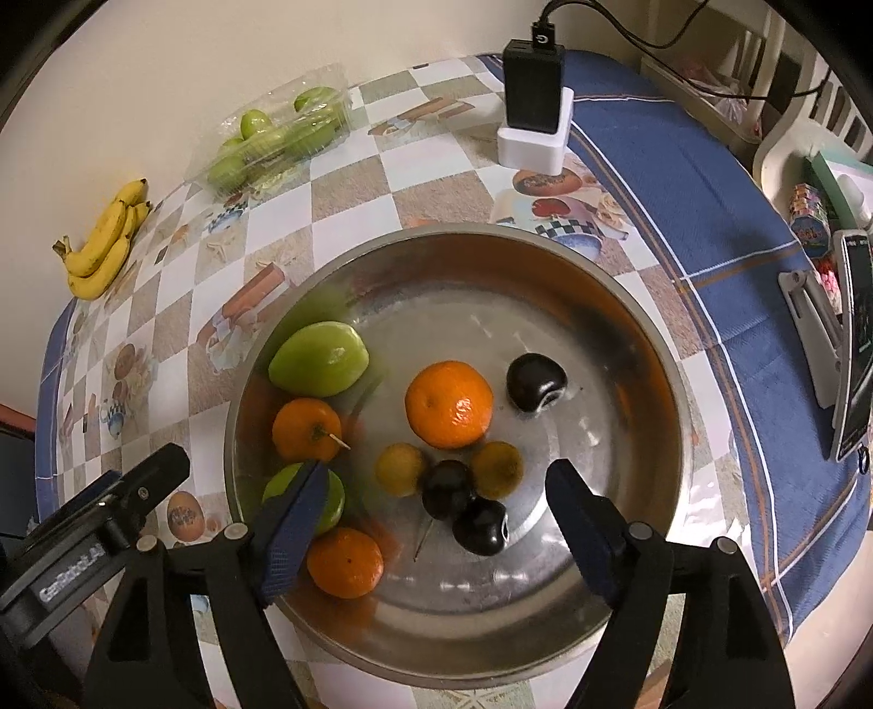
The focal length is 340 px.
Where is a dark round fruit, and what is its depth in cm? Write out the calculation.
Position in the image: (534, 377)
Edges: (509, 397), (559, 364)
Apparent span = √((559 − 509)² + (397 − 364)²) = 60 px
True span ≈ 2.8 cm
Depth = focal length × true span / apparent span = 340 × 2.8 / 60 = 15.9 cm
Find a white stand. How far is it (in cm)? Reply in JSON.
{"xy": [534, 151], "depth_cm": 18.9}
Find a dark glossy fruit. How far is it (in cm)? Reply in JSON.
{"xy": [480, 528], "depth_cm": 13.4}
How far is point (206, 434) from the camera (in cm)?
19.8
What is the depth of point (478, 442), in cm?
16.2
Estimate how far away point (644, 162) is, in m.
0.194
